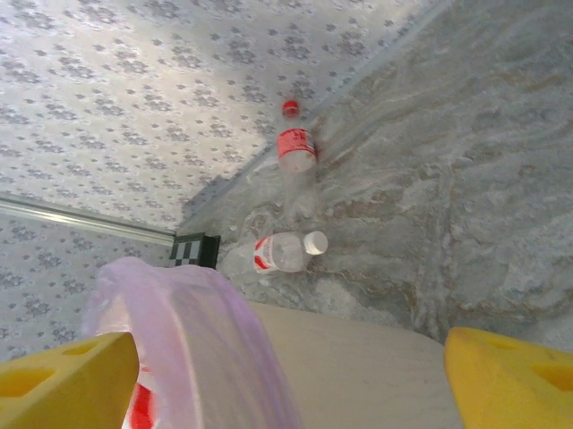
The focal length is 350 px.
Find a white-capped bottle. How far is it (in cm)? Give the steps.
Pixel: (287, 252)
Edges: (271, 235), (274, 271)
Span in the image = √((274 - 271)² + (271 - 235)²) = 36 px
Real span ≈ 5.4 cm
Depth = focal length · real span / span in the image = 350 · 5.4 / 36 = 52.5 cm
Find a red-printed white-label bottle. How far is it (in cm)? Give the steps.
Pixel: (295, 143)
Edges: (279, 164), (316, 161)
Span in the image = √((316 - 279)² + (164 - 161)²) = 37 px
Real span ≈ 6.0 cm
Depth = focal length · real span / span in the image = 350 · 6.0 / 37 = 56.8 cm
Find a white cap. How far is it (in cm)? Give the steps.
Pixel: (315, 240)
Edges: (304, 246), (327, 240)
Span in the image = √((327 - 304)² + (246 - 240)²) = 24 px
Real span ≈ 3.4 cm
Depth = focal length · real span / span in the image = 350 · 3.4 / 24 = 49.6 cm
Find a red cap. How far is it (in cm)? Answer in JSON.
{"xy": [291, 111], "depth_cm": 63.5}
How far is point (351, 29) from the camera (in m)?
0.524
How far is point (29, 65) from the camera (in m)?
0.536
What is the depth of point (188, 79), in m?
0.583
